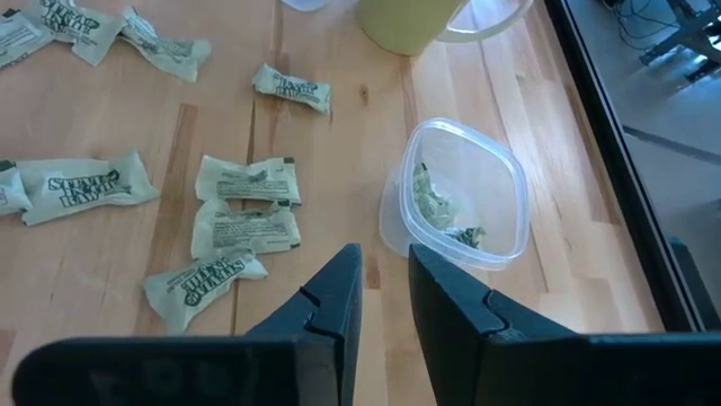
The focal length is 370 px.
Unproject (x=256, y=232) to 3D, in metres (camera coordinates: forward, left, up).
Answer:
(0.207, 0.057, -0.018)

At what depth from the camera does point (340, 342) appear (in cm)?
5.8

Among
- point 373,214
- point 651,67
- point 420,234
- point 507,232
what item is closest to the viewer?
point 420,234

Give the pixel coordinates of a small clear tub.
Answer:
[496, 159]

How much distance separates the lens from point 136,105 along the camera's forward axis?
0.708 ft

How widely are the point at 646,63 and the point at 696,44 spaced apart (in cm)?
35.6

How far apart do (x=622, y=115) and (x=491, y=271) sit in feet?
8.47

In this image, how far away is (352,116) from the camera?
0.28m

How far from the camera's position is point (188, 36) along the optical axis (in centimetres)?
25.0

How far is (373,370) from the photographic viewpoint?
20.5 centimetres

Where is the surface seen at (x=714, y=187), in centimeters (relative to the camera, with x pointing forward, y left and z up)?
(228.7, -224.1, 7.9)

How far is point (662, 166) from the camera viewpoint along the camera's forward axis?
2174 mm

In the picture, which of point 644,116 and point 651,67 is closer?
point 644,116

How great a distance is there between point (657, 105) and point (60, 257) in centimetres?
325.2

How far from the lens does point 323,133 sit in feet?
0.85

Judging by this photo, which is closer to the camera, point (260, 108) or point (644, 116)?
point (260, 108)

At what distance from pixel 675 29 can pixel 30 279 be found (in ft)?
12.42

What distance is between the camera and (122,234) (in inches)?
7.29
